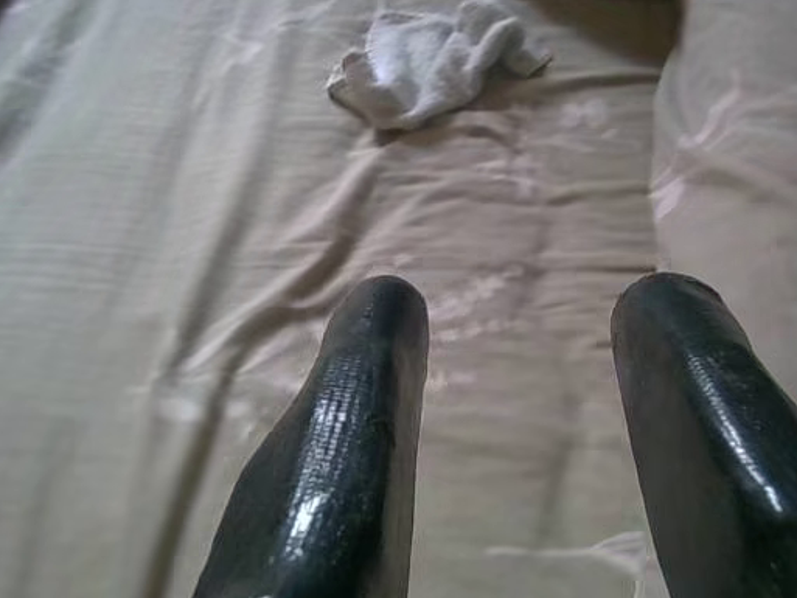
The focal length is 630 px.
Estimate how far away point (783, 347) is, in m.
0.280
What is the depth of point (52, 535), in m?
0.337
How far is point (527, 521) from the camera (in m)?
0.339
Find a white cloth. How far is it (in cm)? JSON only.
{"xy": [421, 66], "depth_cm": 56.6}
